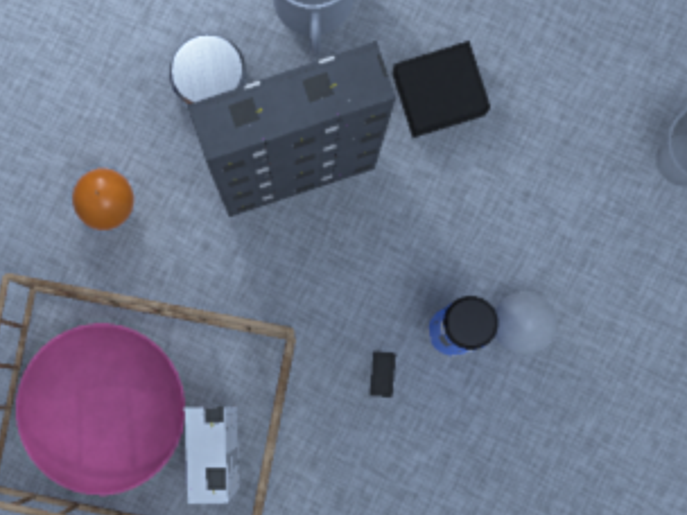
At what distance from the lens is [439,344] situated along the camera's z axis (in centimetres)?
110.2

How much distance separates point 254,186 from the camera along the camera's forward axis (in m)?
1.053

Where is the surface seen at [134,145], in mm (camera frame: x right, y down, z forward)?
(-237, -127, 1173)

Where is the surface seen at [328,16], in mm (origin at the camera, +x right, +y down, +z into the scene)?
(-18, -259, 1149)

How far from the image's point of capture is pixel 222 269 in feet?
3.797

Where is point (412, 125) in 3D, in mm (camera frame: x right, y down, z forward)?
(73, -143, 1161)

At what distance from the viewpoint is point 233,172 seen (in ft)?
3.174

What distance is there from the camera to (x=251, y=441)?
1133 millimetres

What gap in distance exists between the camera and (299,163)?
3.360 ft

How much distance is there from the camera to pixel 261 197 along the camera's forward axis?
1118 mm

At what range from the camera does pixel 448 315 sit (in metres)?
1.025

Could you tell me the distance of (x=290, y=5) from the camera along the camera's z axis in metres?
1.125

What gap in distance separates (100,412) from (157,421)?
0.065 metres
